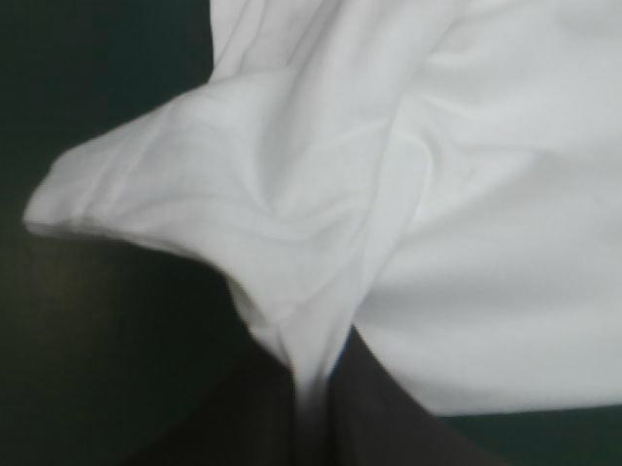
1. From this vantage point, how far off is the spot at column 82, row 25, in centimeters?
~18.5 centimeters.
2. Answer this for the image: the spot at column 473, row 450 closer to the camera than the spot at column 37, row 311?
Yes.
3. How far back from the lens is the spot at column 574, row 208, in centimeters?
~18.7 centimeters.
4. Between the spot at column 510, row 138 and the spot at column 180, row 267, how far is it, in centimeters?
~14.2 centimeters.
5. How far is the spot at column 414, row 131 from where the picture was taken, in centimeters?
~17.8 centimeters.
